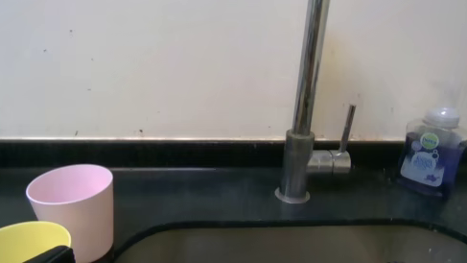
Input: A scan reads the image's pixels row by row starting from the top. Which does it reach first, the yellow cup at (12, 244) or the soap bottle at (436, 143)?
Output: The soap bottle
Input: If a scanner swept across the photo starting from its left edge, which would it reach first, the yellow cup at (12, 244) or the faucet at (304, 161)?
Output: The yellow cup
Input: Scanning the image column by column from left to right, which do you reach first, the yellow cup at (12, 244) or the faucet at (304, 161)?
Output: The yellow cup
Input: If you had to point to where the soap bottle at (436, 143) is, would you point right or left of centre?
Output: Right
Input: If this photo were printed on clear film and viewed from the back, would the pink cup at (55, 190) be on the left or right of the soap bottle at (436, 143)?
Output: Right
Input: Suppose the pink cup at (55, 190) gets nudged to the left in the picture; would it end up more centred?
Output: No
